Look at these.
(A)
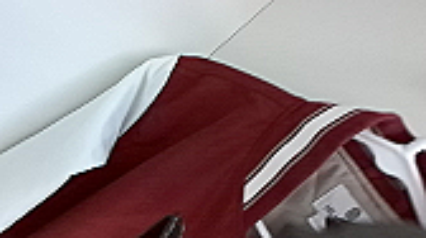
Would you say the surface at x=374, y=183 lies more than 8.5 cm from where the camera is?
yes

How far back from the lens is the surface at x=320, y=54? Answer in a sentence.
The surface at x=320, y=54 is at a depth of 28.1 cm.

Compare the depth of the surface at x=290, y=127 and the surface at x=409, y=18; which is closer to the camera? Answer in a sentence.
Comparing the surface at x=290, y=127 and the surface at x=409, y=18, the smaller distance from the camera belongs to the surface at x=290, y=127.

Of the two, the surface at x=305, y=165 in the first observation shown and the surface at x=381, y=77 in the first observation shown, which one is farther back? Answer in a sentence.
Of the surface at x=305, y=165 in the first observation shown and the surface at x=381, y=77 in the first observation shown, the one sitting further away is the surface at x=381, y=77 in the first observation shown.

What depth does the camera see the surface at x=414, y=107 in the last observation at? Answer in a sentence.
The estimated depth of the surface at x=414, y=107 in the last observation from the camera is 23.4 cm.

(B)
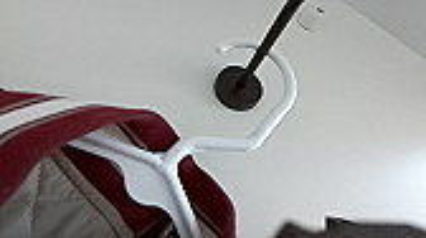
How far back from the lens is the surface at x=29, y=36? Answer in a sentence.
The depth at the surface at x=29, y=36 is 17.9 cm.

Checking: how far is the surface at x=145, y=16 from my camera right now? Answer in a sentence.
The distance from the camera to the surface at x=145, y=16 comes out to 22.1 cm.

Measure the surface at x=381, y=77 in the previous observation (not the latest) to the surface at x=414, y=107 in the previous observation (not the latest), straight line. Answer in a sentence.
Measured in 3D, the distance from the surface at x=381, y=77 in the previous observation (not the latest) to the surface at x=414, y=107 in the previous observation (not the latest) is 4.5 cm.

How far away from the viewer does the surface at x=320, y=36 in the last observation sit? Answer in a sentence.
Looking through the camera, the surface at x=320, y=36 in the last observation is about 29.0 cm away.

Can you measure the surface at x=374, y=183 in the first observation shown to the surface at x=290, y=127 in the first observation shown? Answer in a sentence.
The straight-line distance between the surface at x=374, y=183 in the first observation shown and the surface at x=290, y=127 in the first observation shown is 8.2 cm.

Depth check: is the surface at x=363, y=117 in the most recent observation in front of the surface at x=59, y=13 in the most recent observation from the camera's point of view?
no

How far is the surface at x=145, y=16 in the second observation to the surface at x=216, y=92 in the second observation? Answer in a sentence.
From the surface at x=145, y=16 in the second observation to the surface at x=216, y=92 in the second observation it is 10.4 cm.

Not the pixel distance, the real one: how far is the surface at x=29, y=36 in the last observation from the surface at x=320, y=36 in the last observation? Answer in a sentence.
The Euclidean distance from the surface at x=29, y=36 in the last observation to the surface at x=320, y=36 in the last observation measures 30.9 cm.

